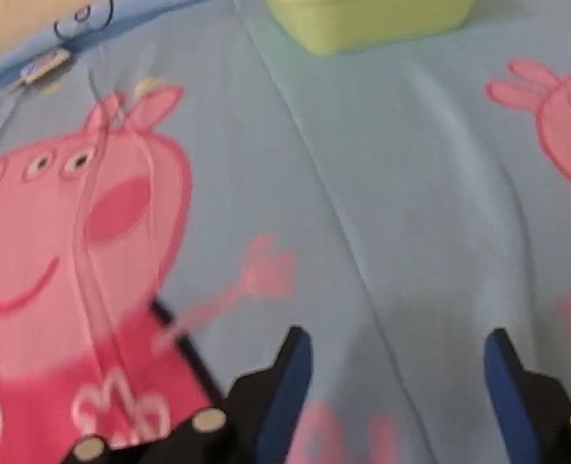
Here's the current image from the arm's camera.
Question: Checking: how far is the green tray near column 370, row 5 from my camera right now (millimeters)? Return JSON.
Answer: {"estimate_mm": 249}

Question: What's the 3D distance the spot at pixel column 113, row 347 to the green tray near column 370, row 5 (millimeters)? Return JSON.
Answer: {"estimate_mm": 247}

Question: Which lies at a shorter distance from the camera: the cartoon-pig blanket near column 391, row 191 or the spot at pixel column 350, row 320? Return JSON.
Answer: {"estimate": "spot at pixel column 350, row 320"}

Question: Tell me the distance from the camera to the spot at pixel column 537, row 203. Measure in millimeters. Return JSON.
Answer: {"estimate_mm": 169}

Question: Under 60 mm from the camera, the spot at pixel column 61, row 434? Return JSON.
Answer: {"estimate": false}

